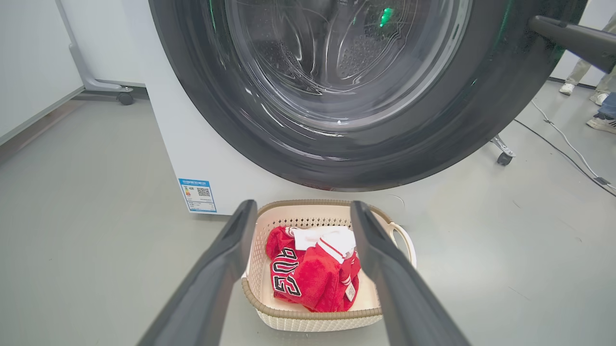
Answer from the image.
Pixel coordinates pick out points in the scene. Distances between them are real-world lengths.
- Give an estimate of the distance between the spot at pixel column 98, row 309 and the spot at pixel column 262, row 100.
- ~483 millimetres
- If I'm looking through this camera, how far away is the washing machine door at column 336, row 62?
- ~384 millimetres
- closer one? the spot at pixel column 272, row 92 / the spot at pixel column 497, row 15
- the spot at pixel column 497, row 15
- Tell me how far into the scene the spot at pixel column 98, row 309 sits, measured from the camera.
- ~416 millimetres
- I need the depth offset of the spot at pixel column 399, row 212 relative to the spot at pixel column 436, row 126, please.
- ~201 millimetres
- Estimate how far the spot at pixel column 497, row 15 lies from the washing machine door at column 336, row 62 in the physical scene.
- ~214 millimetres
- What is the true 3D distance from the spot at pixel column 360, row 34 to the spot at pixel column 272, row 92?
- ~165 millimetres
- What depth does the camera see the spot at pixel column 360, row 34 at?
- ~358 millimetres
